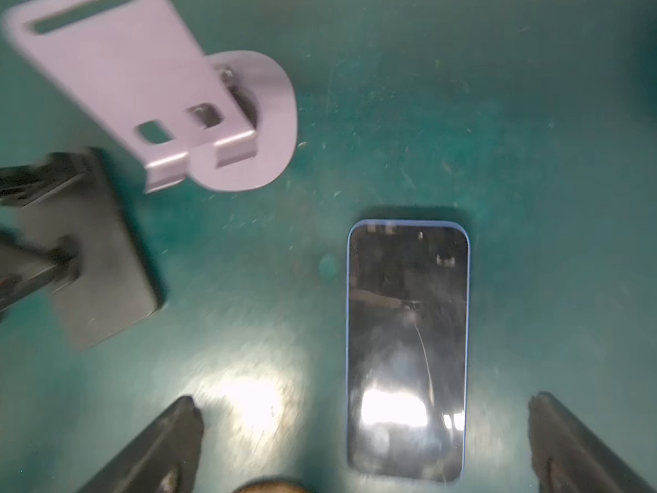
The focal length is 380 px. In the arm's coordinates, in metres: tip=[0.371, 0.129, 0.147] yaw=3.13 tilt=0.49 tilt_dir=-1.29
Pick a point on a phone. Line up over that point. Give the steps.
Phone: at (407, 259)
Going straight down, the gripper lands at: (390, 293)
Error right in the image ≈ 0.011 m
Error up in the image ≈ 0.019 m
Image right, in the arm's axes = (cos(yaw), sin(yaw)) = (cos(3.13), sin(3.13)) = (-1.000, 0.012)
Image up, in the arm's axes = (-sin(yaw), cos(yaw)) = (-0.012, -1.000)
Move = error right × image right + error up × image up = 0.011 × (-1.000, 0.012) + 0.019 × (-0.012, -1.000) = (-0.011, -0.019) m
Goal = tip + move = (0.371, 0.129) + (-0.011, -0.019) = (0.360, 0.110) m
Length of the move = √((-0.011)² + (-0.019)²) = 0.022 m
Lined up already (within 0.02 m)? 0.022 ≥ 0.02, so no
